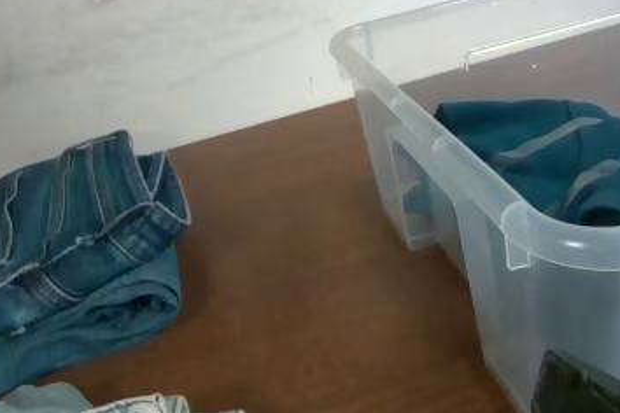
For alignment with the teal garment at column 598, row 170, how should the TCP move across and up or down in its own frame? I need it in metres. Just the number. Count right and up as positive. +0.168, -0.047
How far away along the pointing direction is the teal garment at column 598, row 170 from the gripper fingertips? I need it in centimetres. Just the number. 18.7
